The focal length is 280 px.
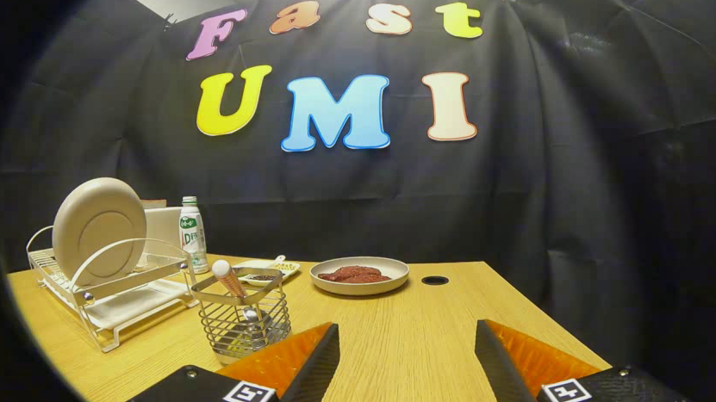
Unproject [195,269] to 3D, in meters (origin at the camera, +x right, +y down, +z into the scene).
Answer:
(-0.396, 0.173, 0.573)

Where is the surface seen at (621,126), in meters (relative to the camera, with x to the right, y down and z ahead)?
(0.654, -0.242, 0.459)

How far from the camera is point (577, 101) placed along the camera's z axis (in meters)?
0.618

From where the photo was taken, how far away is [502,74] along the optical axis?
835mm

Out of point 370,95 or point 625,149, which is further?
point 370,95

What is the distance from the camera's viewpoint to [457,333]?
11.81 inches

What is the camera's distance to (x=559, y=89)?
2.258 feet

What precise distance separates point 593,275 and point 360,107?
93.5 cm

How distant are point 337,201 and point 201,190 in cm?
51.0

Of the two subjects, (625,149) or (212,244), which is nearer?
(625,149)

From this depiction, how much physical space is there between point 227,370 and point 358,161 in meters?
0.819

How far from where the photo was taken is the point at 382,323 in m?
0.351

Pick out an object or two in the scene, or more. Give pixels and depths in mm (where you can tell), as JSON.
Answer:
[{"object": "bottle", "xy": [192, 231], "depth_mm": 584}, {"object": "dish rack", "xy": [111, 307]}, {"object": "square black-and-white coded tag", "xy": [249, 394], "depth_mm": 67}]

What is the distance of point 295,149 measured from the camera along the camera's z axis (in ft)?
2.933

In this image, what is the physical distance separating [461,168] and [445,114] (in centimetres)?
21.5

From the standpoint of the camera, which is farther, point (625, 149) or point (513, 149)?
point (513, 149)

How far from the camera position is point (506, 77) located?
0.833m

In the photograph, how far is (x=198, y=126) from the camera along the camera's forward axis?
936mm
